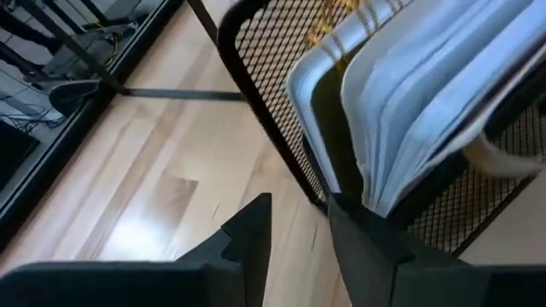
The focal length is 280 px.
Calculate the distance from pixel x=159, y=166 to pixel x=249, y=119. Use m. 0.096 meters
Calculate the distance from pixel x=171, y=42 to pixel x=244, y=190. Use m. 0.275 meters
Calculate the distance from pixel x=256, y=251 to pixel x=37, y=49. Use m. 3.431 meters
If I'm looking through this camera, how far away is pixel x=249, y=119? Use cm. 25.3 centimeters
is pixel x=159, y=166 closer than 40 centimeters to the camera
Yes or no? Yes
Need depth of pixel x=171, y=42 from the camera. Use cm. 38.0 centimeters
